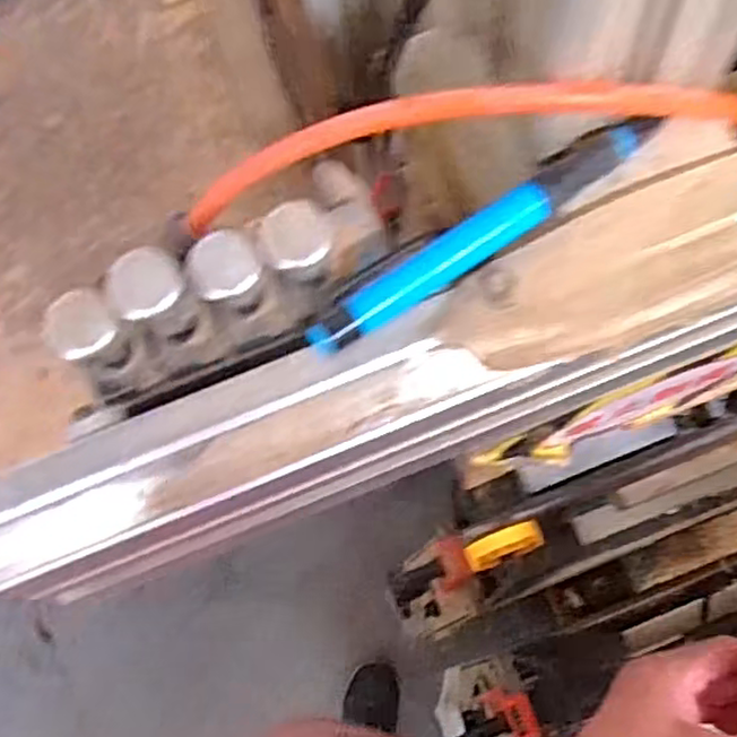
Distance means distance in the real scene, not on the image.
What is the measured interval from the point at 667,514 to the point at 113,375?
79.9cm

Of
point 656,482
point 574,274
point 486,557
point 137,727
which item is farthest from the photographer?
point 137,727

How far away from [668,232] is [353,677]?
4.040 ft

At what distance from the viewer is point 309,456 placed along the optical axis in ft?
0.787

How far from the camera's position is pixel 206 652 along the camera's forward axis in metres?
1.373

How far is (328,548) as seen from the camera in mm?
1357

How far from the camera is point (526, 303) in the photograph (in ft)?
0.771

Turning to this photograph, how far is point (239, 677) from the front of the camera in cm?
135.8

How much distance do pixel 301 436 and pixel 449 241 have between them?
0.239 feet

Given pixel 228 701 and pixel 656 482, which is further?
pixel 228 701

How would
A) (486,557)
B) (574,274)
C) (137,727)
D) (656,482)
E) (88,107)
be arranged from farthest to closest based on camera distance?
(137,727), (88,107), (656,482), (486,557), (574,274)

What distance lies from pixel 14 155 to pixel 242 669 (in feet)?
2.948

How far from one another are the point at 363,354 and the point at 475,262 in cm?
4.3

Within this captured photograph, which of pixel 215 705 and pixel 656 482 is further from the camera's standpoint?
pixel 215 705

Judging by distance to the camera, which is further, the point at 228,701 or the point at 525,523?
the point at 228,701

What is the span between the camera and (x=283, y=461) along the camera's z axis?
23.9 cm

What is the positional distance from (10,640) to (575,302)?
1.433 metres

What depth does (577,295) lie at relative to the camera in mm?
237

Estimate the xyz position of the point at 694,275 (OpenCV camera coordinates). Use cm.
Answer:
(10.0, -2.6, 23.6)

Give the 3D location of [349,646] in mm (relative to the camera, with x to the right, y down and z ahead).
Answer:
(-34, 507, 1321)

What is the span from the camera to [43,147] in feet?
3.188

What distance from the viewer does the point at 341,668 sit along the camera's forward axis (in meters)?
1.317

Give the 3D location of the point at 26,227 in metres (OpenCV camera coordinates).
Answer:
(-0.383, -0.146, 0.949)
